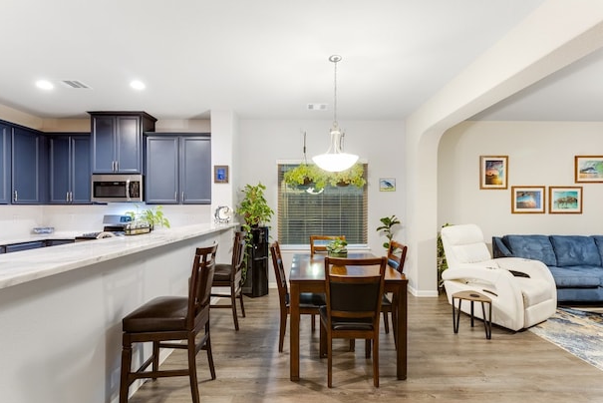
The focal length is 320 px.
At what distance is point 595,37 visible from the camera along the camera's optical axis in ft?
6.66

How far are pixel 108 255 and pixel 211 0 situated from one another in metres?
1.82

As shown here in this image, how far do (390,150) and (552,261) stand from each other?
2.91 metres

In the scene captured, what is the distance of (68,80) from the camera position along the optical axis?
3613mm

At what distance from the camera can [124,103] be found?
4.45m

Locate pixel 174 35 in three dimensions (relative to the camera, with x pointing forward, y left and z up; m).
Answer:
(2.71, 1.06, 1.38)

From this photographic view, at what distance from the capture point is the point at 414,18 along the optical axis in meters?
2.47

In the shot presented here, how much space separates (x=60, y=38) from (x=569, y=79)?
5.11 m

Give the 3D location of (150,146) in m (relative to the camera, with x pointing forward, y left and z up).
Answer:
(4.96, 2.31, 0.85)

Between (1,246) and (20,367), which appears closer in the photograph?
(20,367)

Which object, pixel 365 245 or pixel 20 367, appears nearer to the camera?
pixel 20 367

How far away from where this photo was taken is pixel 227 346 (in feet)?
10.2

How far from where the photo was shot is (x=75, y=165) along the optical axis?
5.05 metres

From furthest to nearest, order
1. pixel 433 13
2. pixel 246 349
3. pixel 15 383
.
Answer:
pixel 246 349 → pixel 433 13 → pixel 15 383

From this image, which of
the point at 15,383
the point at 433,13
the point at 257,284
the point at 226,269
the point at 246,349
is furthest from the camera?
the point at 257,284

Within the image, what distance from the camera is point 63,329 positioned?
1648mm

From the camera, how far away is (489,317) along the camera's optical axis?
130 inches

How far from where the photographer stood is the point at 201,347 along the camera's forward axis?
7.51 ft

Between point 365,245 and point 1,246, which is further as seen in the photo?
point 365,245

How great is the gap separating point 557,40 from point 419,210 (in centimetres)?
294

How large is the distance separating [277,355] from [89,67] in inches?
134

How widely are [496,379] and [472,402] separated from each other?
1.49ft

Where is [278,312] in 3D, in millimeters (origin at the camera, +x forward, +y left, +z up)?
(4073, 291, -1409)
